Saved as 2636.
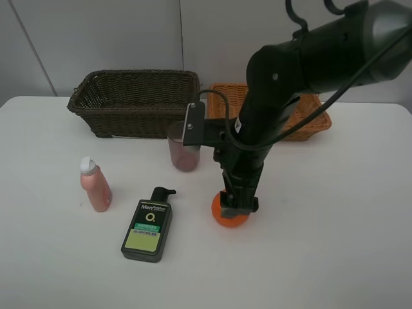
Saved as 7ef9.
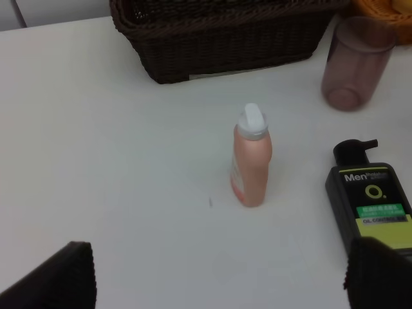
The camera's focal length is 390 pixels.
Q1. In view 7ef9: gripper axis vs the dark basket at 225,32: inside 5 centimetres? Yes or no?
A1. yes

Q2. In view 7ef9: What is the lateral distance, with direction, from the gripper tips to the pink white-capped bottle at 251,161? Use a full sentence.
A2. I need to move sideways to line up with the pink white-capped bottle at 251,161, and the move is 4 centimetres right.

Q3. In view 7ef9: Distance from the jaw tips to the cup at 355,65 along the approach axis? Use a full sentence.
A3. Only counting the approach direction, the cup at 355,65 is forward of the fingertip plane by 34 centimetres.

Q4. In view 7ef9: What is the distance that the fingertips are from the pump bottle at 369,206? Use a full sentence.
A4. The pump bottle at 369,206 is located 29 centimetres from the end effector's fingertips.

